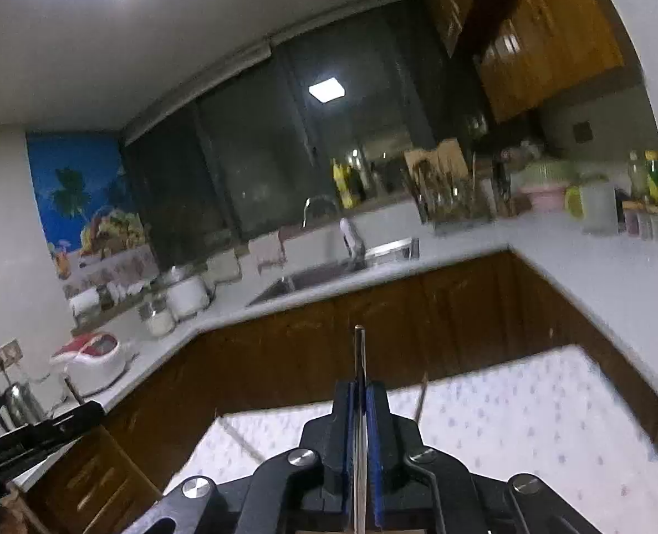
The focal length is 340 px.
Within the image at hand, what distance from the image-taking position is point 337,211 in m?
1.79

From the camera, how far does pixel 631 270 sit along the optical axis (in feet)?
1.75

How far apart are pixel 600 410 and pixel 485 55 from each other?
1567 millimetres

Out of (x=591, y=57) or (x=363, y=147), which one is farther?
(x=363, y=147)

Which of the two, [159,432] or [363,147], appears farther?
[363,147]

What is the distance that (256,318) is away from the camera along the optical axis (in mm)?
1444

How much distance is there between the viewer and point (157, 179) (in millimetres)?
2216

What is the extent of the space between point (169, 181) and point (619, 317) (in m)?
2.51

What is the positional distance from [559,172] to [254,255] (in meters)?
1.66

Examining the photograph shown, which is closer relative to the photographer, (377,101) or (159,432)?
(159,432)

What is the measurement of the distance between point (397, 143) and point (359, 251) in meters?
0.66

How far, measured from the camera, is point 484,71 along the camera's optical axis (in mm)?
1376

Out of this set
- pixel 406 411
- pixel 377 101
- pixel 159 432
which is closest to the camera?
pixel 406 411

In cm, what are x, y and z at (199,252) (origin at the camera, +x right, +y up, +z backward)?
(-89.6, 11.5, -225.7)

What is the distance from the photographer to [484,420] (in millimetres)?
427

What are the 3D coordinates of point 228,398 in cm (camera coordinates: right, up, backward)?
(-51.9, -64.9, -157.9)

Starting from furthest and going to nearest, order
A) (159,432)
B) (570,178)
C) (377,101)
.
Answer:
(377,101)
(570,178)
(159,432)

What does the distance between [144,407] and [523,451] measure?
50.01 inches

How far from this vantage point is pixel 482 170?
1.43 m

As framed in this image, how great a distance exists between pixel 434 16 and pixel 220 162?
5.137 feet

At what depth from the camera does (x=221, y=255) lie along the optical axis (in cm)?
201.7

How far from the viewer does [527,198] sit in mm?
1398

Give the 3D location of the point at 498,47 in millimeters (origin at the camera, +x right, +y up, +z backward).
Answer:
(671, 939, -1078)
